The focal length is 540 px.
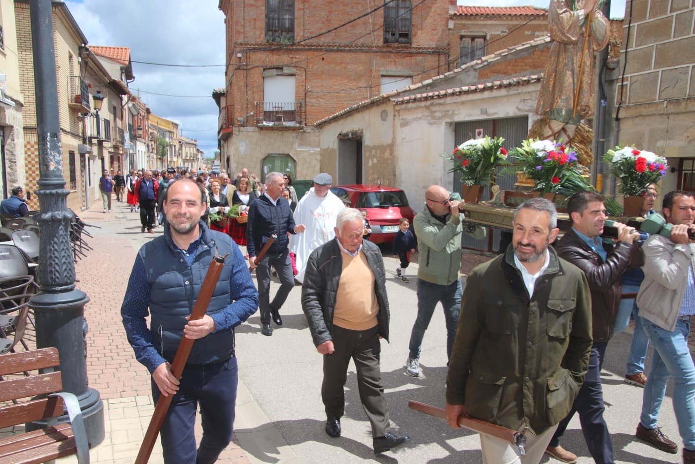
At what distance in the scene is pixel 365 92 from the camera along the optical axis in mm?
29281

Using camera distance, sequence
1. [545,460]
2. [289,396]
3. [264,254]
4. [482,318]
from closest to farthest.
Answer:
[482,318] → [545,460] → [289,396] → [264,254]

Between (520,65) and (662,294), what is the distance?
11947 millimetres

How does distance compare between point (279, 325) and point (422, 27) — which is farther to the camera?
point (422, 27)

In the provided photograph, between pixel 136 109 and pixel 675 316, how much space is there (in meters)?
52.0

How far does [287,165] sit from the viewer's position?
1182 inches

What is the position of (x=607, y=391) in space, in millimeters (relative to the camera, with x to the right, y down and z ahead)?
(2344, 1438, 4828)

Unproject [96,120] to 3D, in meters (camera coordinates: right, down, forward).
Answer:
(-13.00, -5.74, 27.72)

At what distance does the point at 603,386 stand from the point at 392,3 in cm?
2824

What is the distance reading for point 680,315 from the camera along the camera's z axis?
374cm

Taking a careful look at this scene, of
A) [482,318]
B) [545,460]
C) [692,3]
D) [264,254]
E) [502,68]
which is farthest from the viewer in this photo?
[502,68]

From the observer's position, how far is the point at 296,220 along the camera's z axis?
7.07 meters

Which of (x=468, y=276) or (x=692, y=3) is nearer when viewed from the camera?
(x=468, y=276)

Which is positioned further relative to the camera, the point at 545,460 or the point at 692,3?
the point at 692,3

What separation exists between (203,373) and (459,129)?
11.6 meters

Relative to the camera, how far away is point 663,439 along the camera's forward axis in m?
3.84

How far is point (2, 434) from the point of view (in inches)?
150

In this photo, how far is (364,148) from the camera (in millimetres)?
18062

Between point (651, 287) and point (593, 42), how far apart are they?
3.87 meters

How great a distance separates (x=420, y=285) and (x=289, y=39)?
26.5 metres

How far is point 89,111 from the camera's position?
22906mm

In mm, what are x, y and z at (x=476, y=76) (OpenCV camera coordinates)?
(3672, -4426, 15305)

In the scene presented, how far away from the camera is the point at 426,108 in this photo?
14.0 meters
